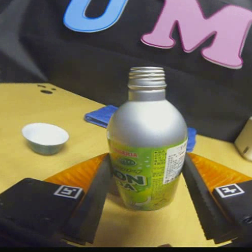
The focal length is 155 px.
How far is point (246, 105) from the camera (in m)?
0.478
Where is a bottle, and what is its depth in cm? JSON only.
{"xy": [146, 147], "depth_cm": 10.3}
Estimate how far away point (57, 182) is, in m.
0.079
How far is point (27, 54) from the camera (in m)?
0.502
